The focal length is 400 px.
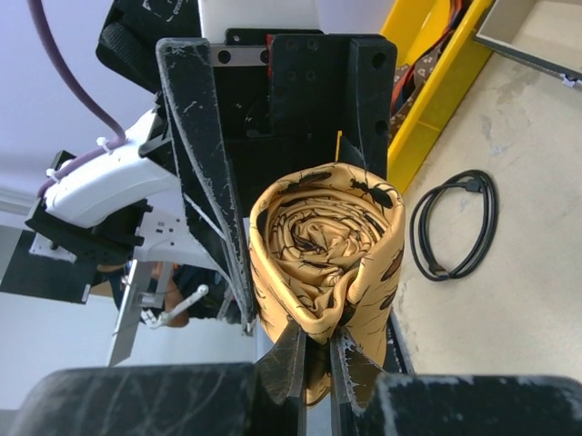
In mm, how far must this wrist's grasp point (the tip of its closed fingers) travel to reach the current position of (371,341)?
23

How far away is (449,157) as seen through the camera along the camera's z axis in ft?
1.659

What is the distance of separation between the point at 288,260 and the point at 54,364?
3119 millimetres

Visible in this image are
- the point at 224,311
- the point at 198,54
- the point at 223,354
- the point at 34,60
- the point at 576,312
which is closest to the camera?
the point at 198,54

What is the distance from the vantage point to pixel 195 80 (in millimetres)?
164

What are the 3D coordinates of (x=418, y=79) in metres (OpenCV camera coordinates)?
(0.167, -0.181, 0.504)

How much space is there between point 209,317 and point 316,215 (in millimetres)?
1907

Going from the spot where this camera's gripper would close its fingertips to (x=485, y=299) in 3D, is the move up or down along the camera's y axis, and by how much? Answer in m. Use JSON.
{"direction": "down", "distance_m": 0.047}

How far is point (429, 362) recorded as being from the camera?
0.449m

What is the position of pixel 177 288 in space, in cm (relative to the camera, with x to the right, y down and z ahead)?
(-52.5, 33.1, 189.8)

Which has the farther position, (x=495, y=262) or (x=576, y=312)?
(x=495, y=262)

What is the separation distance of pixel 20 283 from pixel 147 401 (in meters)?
1.437

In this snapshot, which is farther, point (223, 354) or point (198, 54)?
point (223, 354)

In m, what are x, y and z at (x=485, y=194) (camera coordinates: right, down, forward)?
(0.212, -0.025, 0.413)

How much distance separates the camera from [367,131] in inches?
7.46

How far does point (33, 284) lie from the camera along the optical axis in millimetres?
1234

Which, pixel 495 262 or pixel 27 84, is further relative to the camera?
pixel 27 84

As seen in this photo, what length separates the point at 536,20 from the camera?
1.348 feet

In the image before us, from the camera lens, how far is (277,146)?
206 mm

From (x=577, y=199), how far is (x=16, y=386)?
10.408 ft

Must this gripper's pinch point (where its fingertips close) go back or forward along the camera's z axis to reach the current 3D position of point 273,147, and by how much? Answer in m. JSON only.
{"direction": "forward", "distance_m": 0.060}

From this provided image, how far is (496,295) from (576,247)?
9.4 cm

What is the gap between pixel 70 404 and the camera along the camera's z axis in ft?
0.107

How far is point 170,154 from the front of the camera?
0.337m

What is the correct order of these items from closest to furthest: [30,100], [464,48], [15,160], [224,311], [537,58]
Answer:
[537,58] < [464,48] < [30,100] < [15,160] < [224,311]

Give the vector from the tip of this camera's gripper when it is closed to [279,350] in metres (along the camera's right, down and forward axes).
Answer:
(-0.014, -0.004, -0.043)

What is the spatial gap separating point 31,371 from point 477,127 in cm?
306.7
